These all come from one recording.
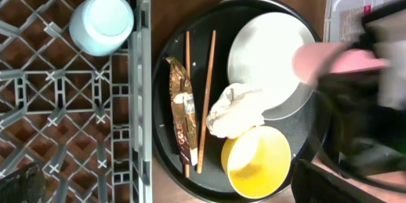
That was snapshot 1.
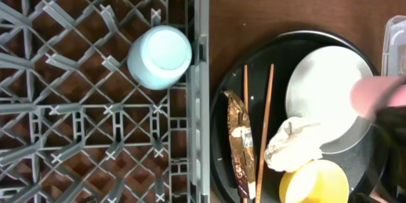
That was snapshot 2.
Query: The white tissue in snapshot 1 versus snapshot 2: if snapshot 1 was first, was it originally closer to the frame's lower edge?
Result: no
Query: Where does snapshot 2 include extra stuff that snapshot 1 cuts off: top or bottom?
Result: top
